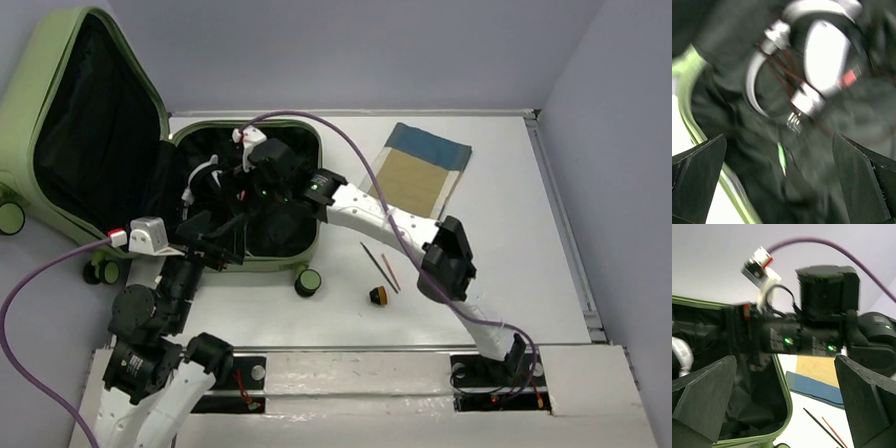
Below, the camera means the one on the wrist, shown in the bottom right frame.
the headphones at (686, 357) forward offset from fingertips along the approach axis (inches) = 5
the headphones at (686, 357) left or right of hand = left
